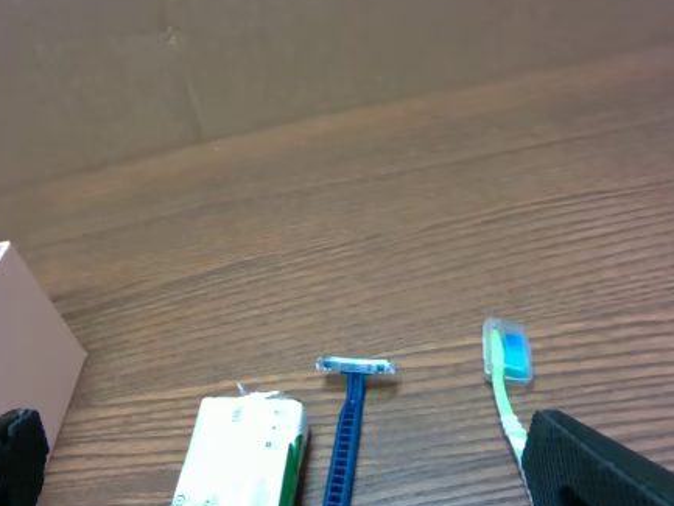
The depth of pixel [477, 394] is 28.1 cm.
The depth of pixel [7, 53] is 50.9 cm.
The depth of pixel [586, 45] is 60.7 cm.
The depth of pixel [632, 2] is 58.4 cm.
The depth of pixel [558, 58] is 61.1 cm.
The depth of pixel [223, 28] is 53.4 cm.
